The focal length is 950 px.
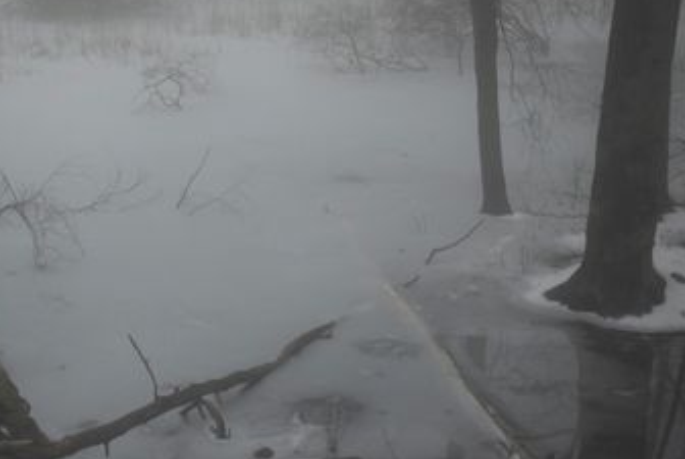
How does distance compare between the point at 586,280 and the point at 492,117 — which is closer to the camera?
the point at 586,280

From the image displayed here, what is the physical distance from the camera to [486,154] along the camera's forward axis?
454 inches

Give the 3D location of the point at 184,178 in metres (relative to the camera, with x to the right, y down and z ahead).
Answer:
(-2.21, -0.71, 13.07)

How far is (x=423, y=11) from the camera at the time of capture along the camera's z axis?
60.9 feet

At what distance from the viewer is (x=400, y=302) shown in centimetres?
920

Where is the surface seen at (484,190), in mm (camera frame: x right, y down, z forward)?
(1670, -473, 11794)

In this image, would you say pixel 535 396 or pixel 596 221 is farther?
pixel 596 221

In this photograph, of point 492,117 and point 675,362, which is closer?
point 675,362

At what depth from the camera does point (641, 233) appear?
8783mm

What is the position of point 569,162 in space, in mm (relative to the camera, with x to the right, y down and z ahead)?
(3323, -1011, 14715)

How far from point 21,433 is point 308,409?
2147 millimetres

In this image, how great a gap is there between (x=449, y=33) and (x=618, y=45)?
10.4m

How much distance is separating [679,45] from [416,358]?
723 inches

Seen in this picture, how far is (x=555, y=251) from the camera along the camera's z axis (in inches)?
412

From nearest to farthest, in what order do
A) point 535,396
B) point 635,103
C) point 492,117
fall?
point 535,396, point 635,103, point 492,117

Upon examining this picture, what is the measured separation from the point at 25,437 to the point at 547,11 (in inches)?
872

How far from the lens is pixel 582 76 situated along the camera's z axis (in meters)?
20.2

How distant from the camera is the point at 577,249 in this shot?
10472 millimetres

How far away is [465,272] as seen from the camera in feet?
33.0

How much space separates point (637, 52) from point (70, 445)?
234 inches

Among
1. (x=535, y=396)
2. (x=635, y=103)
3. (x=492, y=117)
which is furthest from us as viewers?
(x=492, y=117)

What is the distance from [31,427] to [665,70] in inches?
243

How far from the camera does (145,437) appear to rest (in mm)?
6553
